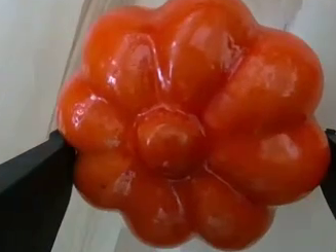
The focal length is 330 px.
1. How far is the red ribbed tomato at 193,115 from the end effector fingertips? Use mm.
26
